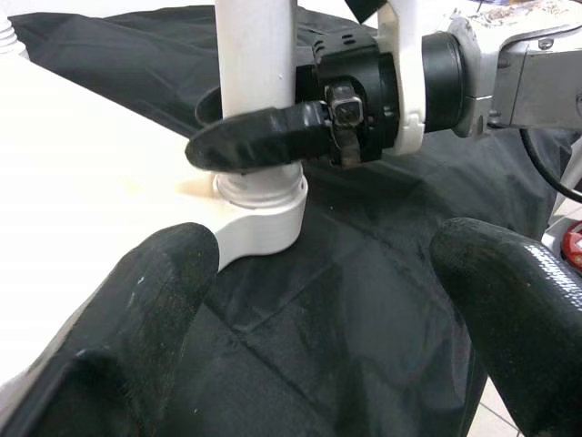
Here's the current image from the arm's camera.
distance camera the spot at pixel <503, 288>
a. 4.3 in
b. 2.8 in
b. 2.8 in
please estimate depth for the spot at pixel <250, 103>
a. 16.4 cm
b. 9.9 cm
a. 16.4 cm
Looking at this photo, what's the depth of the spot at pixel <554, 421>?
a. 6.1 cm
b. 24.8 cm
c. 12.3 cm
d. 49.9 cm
a. 6.1 cm
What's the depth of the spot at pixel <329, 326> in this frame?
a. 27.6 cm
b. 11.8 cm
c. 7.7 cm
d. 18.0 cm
d. 18.0 cm
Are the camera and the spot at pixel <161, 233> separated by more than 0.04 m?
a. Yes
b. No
a. Yes
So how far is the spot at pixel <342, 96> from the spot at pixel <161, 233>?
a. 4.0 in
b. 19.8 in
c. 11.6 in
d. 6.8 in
a. 4.0 in
